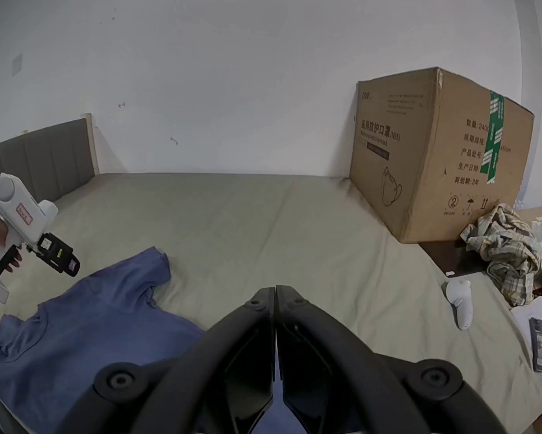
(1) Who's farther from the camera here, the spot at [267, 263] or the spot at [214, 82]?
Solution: spot at [214, 82]
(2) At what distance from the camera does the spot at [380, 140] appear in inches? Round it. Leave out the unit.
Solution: 28
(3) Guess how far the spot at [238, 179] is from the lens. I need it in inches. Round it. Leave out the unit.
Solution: 40
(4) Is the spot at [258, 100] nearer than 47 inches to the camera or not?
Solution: Yep.
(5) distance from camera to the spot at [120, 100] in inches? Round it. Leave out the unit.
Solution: 37
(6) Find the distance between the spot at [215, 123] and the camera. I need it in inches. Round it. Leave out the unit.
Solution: 40
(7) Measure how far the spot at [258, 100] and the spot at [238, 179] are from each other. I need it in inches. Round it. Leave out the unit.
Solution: 15
